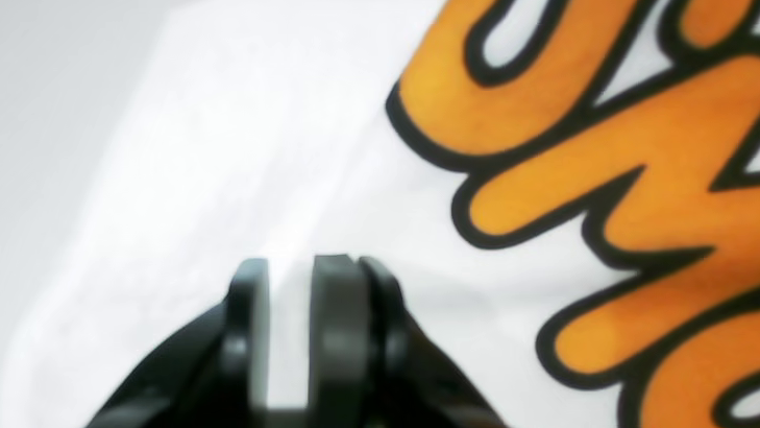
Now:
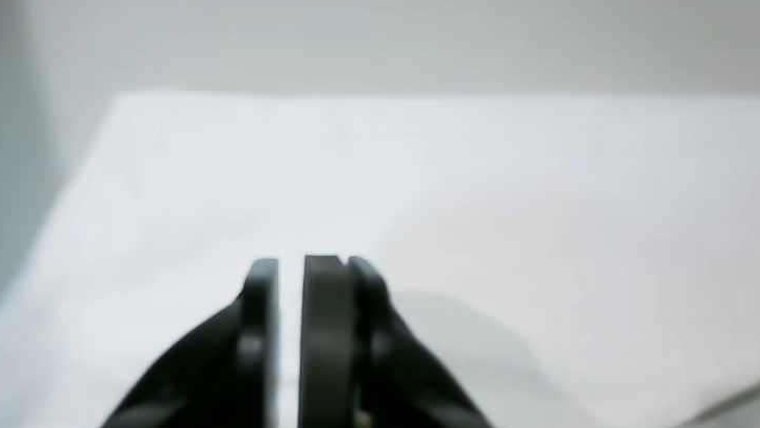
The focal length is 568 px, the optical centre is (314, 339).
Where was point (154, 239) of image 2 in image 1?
out of view
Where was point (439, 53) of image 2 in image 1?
out of view
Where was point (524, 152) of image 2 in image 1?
[237, 92]
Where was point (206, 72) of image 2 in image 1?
out of view
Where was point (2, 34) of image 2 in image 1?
out of view
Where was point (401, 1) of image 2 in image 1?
out of view
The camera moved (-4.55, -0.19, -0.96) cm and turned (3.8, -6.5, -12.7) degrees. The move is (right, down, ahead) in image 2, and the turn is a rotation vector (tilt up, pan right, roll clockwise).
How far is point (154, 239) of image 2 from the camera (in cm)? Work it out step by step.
Match in image 1: out of view, so can't triangulate
Estimated depth ~ 16.9 cm
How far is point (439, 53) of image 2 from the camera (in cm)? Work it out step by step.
Match in image 1: out of view, so can't triangulate
Estimated depth ~ 15.7 cm
